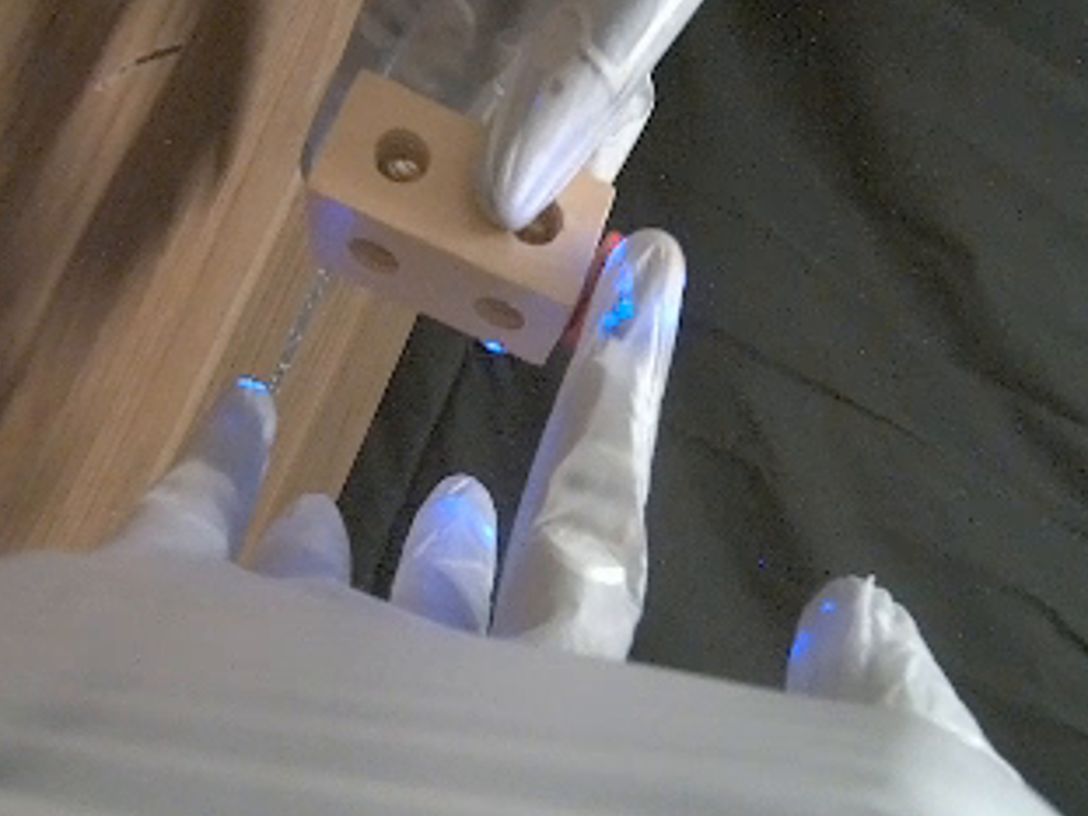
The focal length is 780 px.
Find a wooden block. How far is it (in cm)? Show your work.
Location: (407, 236)
Endpoints: (321, 157), (583, 282)
Size in the image = sqrt((583 - 321)^2 + (282 - 157)^2) = 290 px
Real size ≈ 5.0 cm
Distance from the camera = focal length * real size / size in the image = 780 * 5.0 / 290 = 13.4 cm
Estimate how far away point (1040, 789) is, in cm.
65.2
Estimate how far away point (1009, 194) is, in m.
0.734
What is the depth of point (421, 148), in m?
0.137
